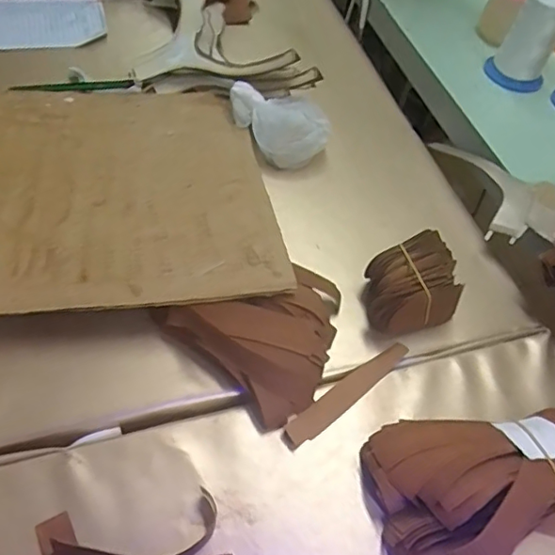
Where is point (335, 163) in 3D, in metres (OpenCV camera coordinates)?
(0.058, -0.115, 0.563)

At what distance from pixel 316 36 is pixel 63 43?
0.978 ft

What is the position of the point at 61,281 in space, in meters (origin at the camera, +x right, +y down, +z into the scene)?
(-0.159, 0.003, 0.411)

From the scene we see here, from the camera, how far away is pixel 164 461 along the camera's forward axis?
363mm

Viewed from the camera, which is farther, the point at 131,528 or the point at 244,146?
the point at 244,146

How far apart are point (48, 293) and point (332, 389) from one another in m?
0.217

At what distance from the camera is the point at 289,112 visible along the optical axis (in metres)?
0.547

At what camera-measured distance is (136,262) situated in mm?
431

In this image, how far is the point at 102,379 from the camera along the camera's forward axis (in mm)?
396

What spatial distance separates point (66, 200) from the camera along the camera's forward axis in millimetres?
466

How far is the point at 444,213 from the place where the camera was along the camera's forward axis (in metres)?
0.542

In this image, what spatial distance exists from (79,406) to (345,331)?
0.678 ft

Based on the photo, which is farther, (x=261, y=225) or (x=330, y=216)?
(x=330, y=216)

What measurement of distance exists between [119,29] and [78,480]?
19.71 inches

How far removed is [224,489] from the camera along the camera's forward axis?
14.24 inches

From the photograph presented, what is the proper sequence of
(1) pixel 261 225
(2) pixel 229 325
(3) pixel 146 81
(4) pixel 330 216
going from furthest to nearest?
(3) pixel 146 81 → (4) pixel 330 216 → (1) pixel 261 225 → (2) pixel 229 325

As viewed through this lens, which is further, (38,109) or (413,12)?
(413,12)

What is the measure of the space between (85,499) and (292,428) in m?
0.139

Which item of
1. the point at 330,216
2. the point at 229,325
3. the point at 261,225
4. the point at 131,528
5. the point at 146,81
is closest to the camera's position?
the point at 131,528

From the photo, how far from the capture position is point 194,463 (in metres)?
0.366

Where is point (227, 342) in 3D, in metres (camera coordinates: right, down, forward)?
(-0.037, 0.048, 0.408)

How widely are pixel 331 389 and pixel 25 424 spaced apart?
0.694ft

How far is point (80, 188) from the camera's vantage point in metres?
0.476
